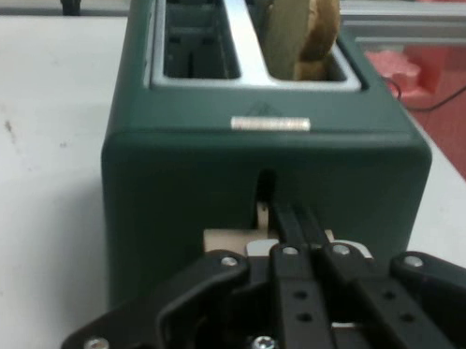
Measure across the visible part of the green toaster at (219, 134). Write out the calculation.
True span ≈ 12.1 cm
Opposite edges: (103, 142), (411, 123)
Span in pixels = √((411 - 103)² + (142 - 123)²) = 309 px
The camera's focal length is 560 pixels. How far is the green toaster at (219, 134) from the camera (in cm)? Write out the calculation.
Distance = focal length × true span / span in pixels = 560 × 12.1 / 309 = 21.9 cm
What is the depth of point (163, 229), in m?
0.225
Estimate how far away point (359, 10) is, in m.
0.971
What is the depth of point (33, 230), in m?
0.399
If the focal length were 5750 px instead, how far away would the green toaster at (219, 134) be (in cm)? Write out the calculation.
Distance = focal length × true span / span in pixels = 5750 × 12.1 / 309 = 225.2 cm
